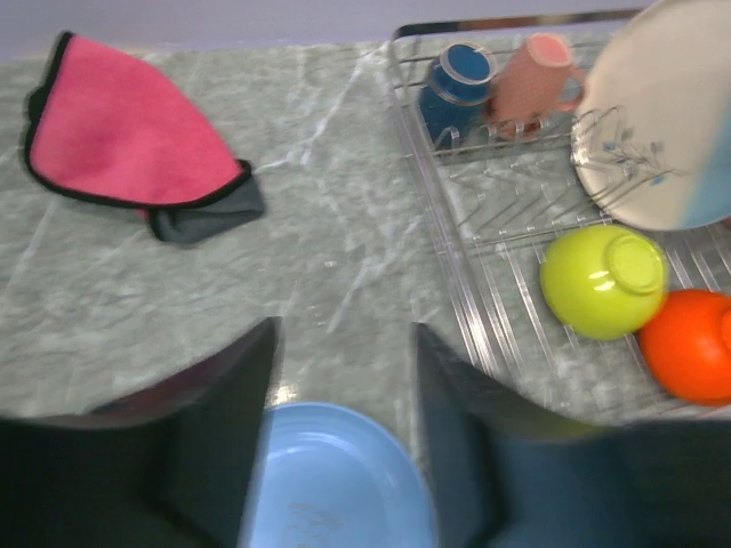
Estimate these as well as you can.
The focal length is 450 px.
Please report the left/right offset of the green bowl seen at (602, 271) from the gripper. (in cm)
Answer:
Should be 20.8 centimetres right.
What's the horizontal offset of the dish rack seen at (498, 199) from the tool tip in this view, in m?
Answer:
0.148 metres right or so.
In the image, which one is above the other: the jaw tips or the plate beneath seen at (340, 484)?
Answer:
In the image, the jaw tips are above the plate beneath seen at (340, 484).
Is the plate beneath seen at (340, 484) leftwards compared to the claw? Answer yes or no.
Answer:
yes
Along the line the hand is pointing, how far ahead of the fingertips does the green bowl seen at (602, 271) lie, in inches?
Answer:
About 6.6 inches.
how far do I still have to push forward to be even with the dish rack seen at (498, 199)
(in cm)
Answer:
Approx. 29.3 centimetres.
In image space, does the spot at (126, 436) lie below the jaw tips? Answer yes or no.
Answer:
Yes.
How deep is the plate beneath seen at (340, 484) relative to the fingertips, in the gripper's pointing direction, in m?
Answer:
Approx. 0.018 metres.
